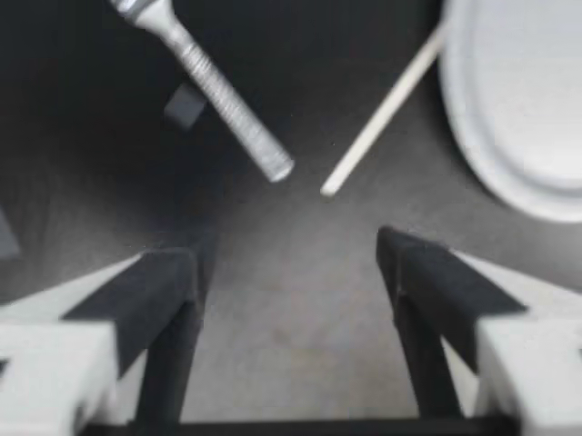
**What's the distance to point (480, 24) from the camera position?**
399 mm

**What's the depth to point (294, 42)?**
369 mm

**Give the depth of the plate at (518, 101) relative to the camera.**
422 mm

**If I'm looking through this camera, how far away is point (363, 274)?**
423 mm

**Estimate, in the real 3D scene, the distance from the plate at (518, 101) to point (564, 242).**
129 mm

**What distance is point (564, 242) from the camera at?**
472 mm

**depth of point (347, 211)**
407 mm

